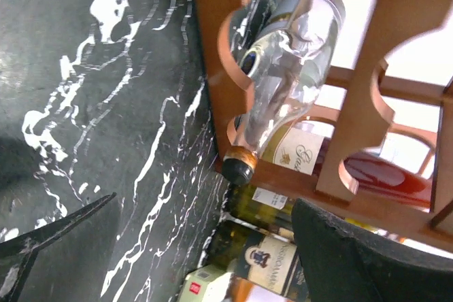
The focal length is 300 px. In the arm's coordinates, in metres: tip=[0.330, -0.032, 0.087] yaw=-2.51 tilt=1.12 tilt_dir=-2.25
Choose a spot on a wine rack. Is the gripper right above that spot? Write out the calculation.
Wine rack: pixel (447, 228)
Spot straight below the gripper: (99, 163)
Error right in the picture ≈ 0.165 m
Error up in the picture ≈ -0.103 m
Picture right, in the arm's axes = (cos(yaw), sin(yaw)) = (cos(-2.51), sin(-2.51)) = (-0.807, -0.590)
Picture up, in the arm's axes = (-sin(yaw), cos(yaw)) = (0.590, -0.807)
Move = error right × picture right + error up × picture up = 0.165 × (-0.807, -0.590) + (-0.103) × (0.590, -0.807) = (-0.194, -0.014) m
Goal = tip + move = (0.330, -0.032) + (-0.194, -0.014) = (0.136, -0.046) m
Length of the move = √((-0.194)² + (-0.014)²) = 0.195 m
Lined up (within 0.02 m)? 0.195 ≥ 0.02, so no
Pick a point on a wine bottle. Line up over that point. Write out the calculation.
Wine bottle: pixel (266, 258)
Spot straight below the gripper: (99, 163)
Error right in the picture ≈ 0.163 m
Error up in the picture ≈ -0.242 m
Picture right, in the arm's axes = (cos(yaw), sin(yaw)) = (cos(-2.51), sin(-2.51)) = (-0.807, -0.590)
Picture up, in the arm's axes = (-sin(yaw), cos(yaw)) = (0.590, -0.807)
Move = error right × picture right + error up × picture up = 0.163 × (-0.807, -0.590) + (-0.242) × (0.590, -0.807) = (-0.274, 0.099) m
Goal = tip + move = (0.330, -0.032) + (-0.274, 0.099) = (0.056, 0.067) m
Length of the move = √((-0.274)² + 0.099²) = 0.291 m
Already lined up (within 0.02 m)? 0.291 ≥ 0.02, so no
